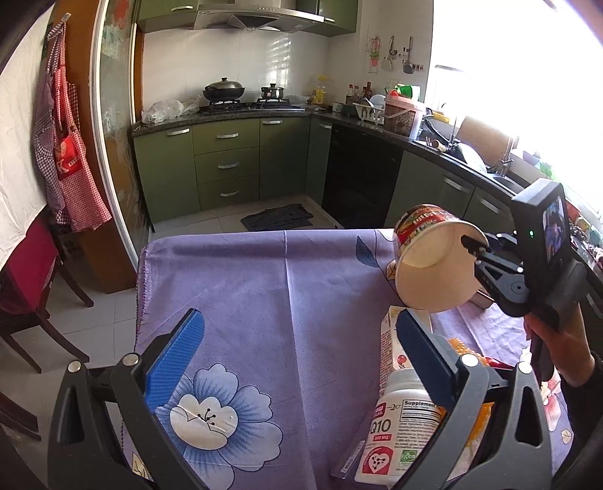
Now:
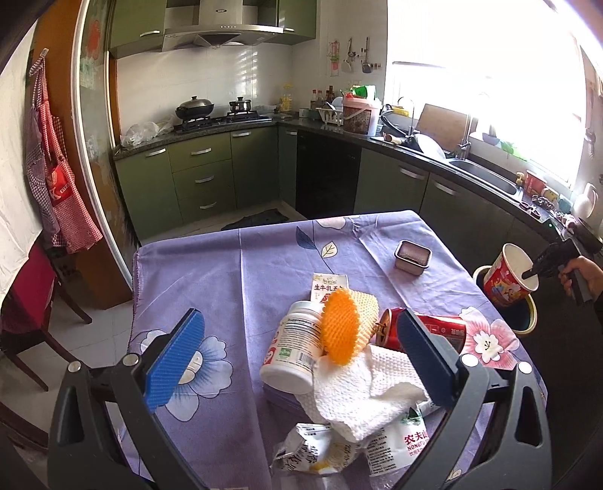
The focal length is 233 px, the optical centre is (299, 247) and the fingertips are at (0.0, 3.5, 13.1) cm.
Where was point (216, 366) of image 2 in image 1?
[258, 430]
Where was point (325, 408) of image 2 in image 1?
out of view
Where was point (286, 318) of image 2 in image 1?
[400, 398]
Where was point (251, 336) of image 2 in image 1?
[308, 390]
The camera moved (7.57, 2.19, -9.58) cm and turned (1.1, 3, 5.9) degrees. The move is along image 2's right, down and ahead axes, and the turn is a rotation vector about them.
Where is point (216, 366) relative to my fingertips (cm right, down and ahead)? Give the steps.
In image 1: (258, 430)
Lens distortion: too large to triangulate
Depth by eye ~ 24.8 cm
Right of the camera ~ -10.4 cm
Down from the camera ~ 14.9 cm
Offset = (right, down, depth) - fingertips = (-10.4, 14.9, 24.8) - (0.0, 3.5, 13.1) = (-10.4, 11.4, 11.7) cm
Is that point where the fingertips would close? no
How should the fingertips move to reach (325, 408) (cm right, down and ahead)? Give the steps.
In image 1: out of view, so can't triangulate
Depth by eye ~ 15.3 cm
Right of the camera ~ 2.1 cm
Down from the camera ~ 13.0 cm
Offset = (right, down, depth) - fingertips = (2.1, 13.0, 15.3) - (0.0, 3.5, 13.1) = (2.1, 9.5, 2.2) cm
Is that point where the fingertips would close? no
